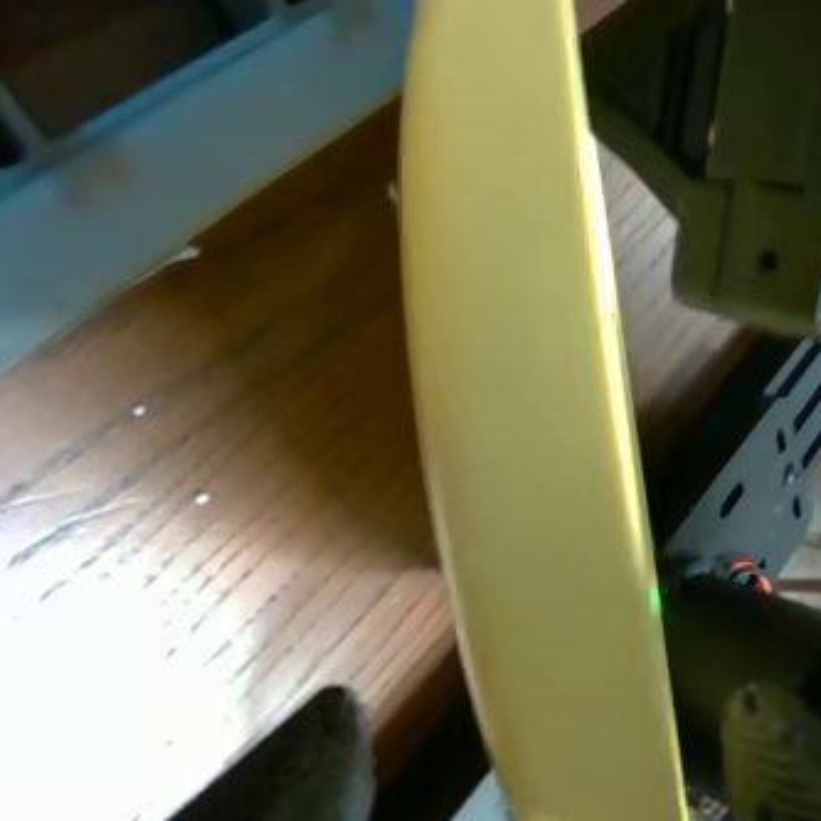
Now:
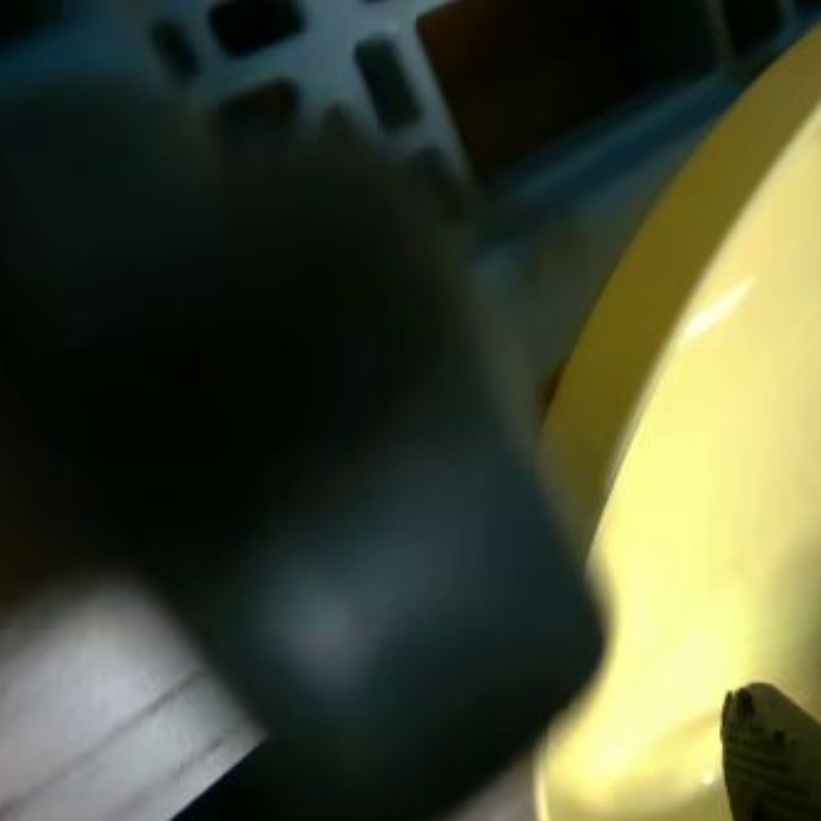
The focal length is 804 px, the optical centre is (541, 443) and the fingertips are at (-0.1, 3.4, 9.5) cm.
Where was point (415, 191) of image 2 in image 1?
out of view
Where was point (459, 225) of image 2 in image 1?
[17, 162]
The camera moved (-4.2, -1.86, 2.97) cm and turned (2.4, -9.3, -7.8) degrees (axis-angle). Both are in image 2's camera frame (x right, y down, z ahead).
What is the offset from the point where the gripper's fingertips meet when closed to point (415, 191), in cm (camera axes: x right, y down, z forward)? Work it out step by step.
Match in image 1: out of view, so can't triangulate
Depth ≈ 10.1 cm
Right of the camera = (x − centre x) × depth ÷ focal length = (415 − 541) × 10.1 ÷ 804 = -1.6 cm
Down from the camera = (y − centre y) × depth ÷ focal length = (191 − 443) × 10.1 ÷ 804 = -3.2 cm
From the fingertips = (right, down, depth) − fingertips = (-1.6, -3.2, 10.1) − (-0.1, 3.4, 9.5) = (-1.5, -6.6, 0.6) cm
Is that point where the fingertips would close? no
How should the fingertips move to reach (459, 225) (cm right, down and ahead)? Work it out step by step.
Match in image 1: (17, 162)
Lens distortion: small
Without the rotation = (17, 162) rotated by (-2.4, 9.3, 7.8) degrees = (227, 167)
Disparity in x = 227 − 459 = -232 px
Pixels from centre = 227 − 541 = -314 px
Depth = (focal length × move right − pixels from centre × move ahead) ÷ disparity = (804 × (-4.2) − (-314) × 2.97) ÷ (-232) = (-3376.8 − (-932.58)) ÷ (-232) = -2444.22 ÷ (-232) = 10.5 cm
Right of the camera = (x − centre x) × depth ÷ focal length = (459 − 541) × 10.5 ÷ 804 = -1.1 cm
Down from the camera = (y − centre y) × depth ÷ focal length = (225 − 443) × 10.5 ÷ 804 = -2.8 cm
From the fingertips = (right, down, depth) − fingertips = (-1.1, -2.8, 10.5) − (-0.1, 3.4, 9.5) = (-1.0, -6.2, 1.0) cm
Is that point where the fingertips would close? no
